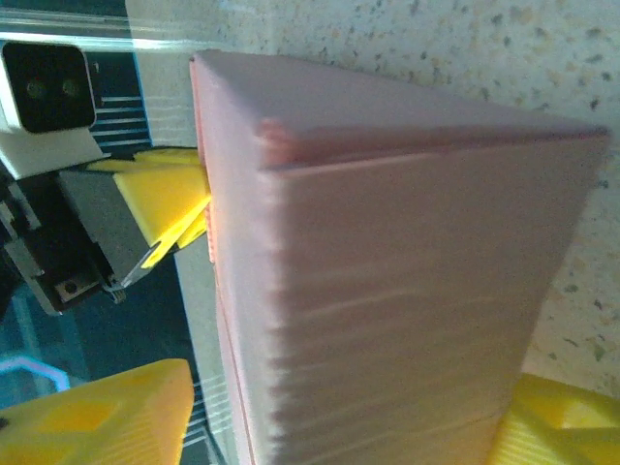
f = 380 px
Could you estimate how far the point at (53,71) is from the camera?
Options: 344mm | 191mm
-> 191mm
Between the point at (53,71) and the point at (98,43), what's the distance?
Options: 523mm | 294mm
-> 523mm
Give me the range from the camera to the point at (98,43).
Options: 340mm | 609mm
-> 609mm
What distance separates the point at (54,297) from the camera?
Options: 116mm | 191mm
-> 191mm
How much further from the camera does the point at (133,329) appear to be than the point at (415,88)?
Options: 581mm | 365mm | 229mm
-> 581mm
What is the depth value of the point at (423,79)?
Options: 181mm | 105mm | 312mm
-> 105mm
What's the z-distance of the point at (193,355) from the camera?
Options: 379mm | 729mm
-> 729mm
